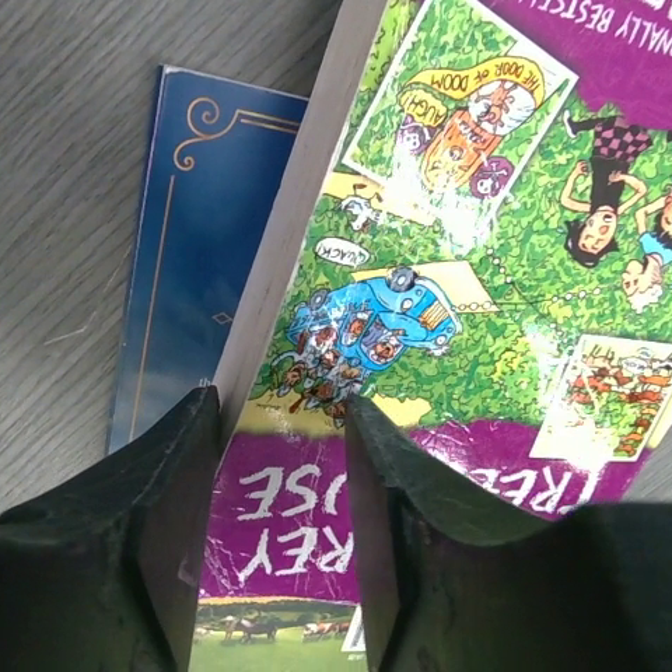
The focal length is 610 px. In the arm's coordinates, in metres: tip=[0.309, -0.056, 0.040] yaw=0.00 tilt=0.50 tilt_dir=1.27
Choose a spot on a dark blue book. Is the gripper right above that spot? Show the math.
Dark blue book: pixel (184, 238)
Spot straight below the gripper: (278, 406)
Error right in the image ≈ -0.020 m
Error up in the image ≈ 0.038 m
Image right, in the arm's axes = (cos(yaw), sin(yaw)) = (cos(0.00), sin(0.00)) = (1.000, 0.000)
Image up, in the arm's axes = (-sin(yaw), cos(yaw)) = (0.000, 1.000)
Move = error right × image right + error up × image up = -0.020 × (1.000, 0.000) + 0.038 × (0.000, 1.000) = (-0.020, 0.038) m
Target = tip + move = (0.309, -0.056) + (-0.020, 0.038) = (0.289, -0.018) m
Length of the move = √((-0.020)² + 0.038²) = 0.043 m
Lined up (within 0.02 m)? 0.043 ≥ 0.02, so no
